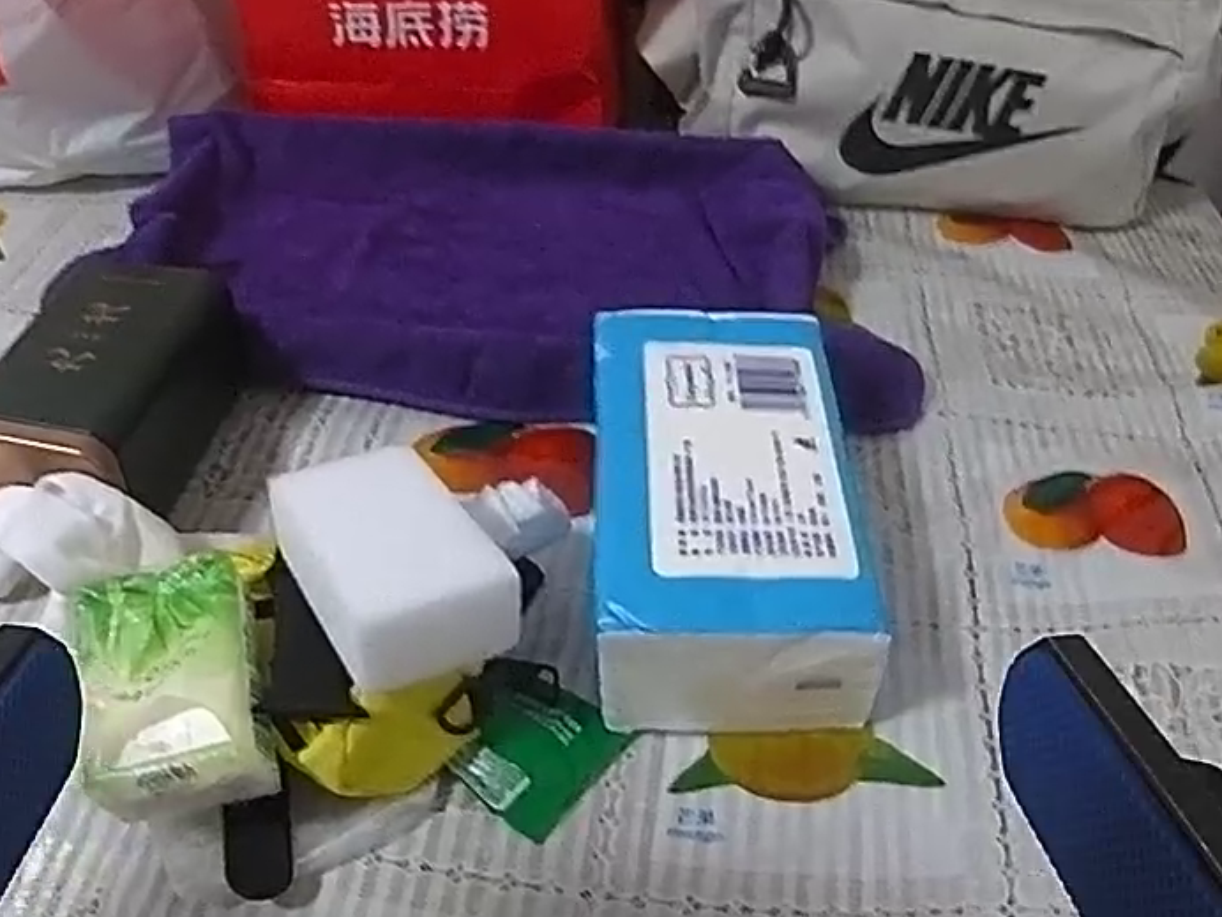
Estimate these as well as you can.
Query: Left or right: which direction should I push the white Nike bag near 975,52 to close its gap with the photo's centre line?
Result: left
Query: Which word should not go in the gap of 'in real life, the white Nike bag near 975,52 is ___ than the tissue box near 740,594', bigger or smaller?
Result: smaller
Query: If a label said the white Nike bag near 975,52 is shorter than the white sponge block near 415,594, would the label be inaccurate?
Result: yes
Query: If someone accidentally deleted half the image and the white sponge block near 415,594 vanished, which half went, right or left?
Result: left
